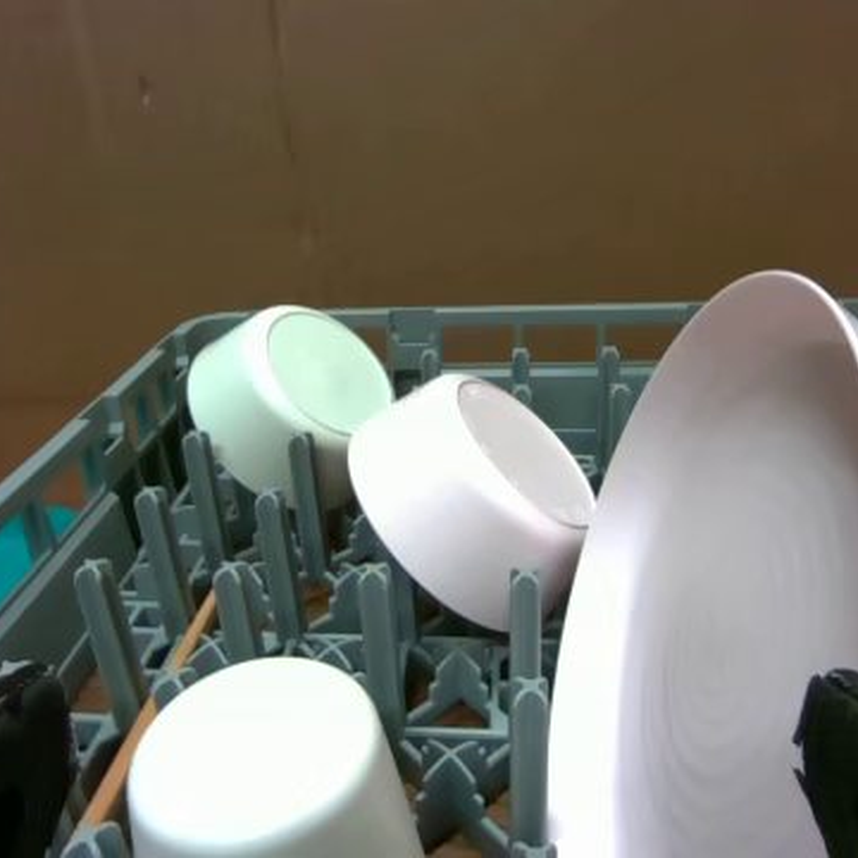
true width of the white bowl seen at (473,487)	10.2 cm
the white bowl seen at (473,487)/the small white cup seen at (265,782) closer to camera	the small white cup
